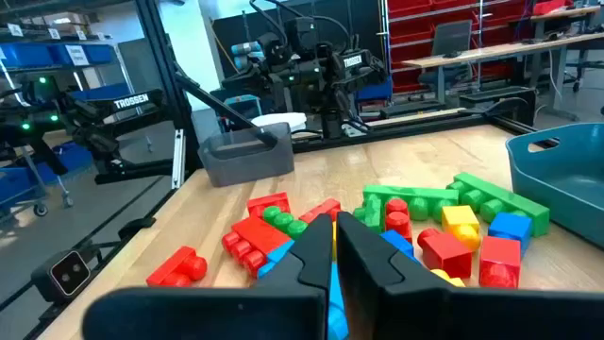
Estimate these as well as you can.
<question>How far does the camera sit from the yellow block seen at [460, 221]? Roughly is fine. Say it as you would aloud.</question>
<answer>thirty-four centimetres</answer>
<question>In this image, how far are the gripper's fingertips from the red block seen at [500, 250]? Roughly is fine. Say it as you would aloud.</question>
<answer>twenty-five centimetres</answer>
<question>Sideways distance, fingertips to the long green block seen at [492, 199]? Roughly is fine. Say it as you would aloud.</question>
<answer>right twenty-two centimetres</answer>
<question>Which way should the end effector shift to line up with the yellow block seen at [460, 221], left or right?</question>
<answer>right</answer>
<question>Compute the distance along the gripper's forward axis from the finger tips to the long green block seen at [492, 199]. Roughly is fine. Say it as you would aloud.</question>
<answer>twenty-four centimetres</answer>
